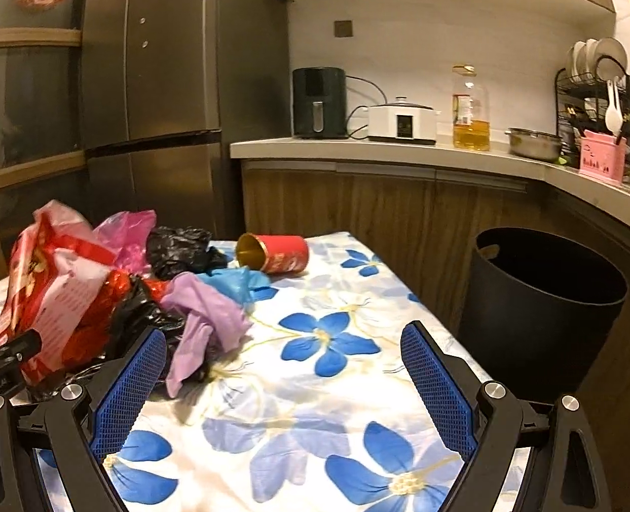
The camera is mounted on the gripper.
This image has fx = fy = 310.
| camera depth of the red snack bag at column 48, row 297 | 15.8 cm |
| proximity winner the purple glove at column 206, row 318 vs the blue glove at column 241, row 283 | The purple glove |
| depth gap the red can at column 276, row 254 vs the black trash bin at column 541, row 307 | 15.9 cm |
| the spot at column 375, row 319 range from camera | 32.9 cm |
| distance camera to the curved counter at column 490, row 160 | 72.9 cm |
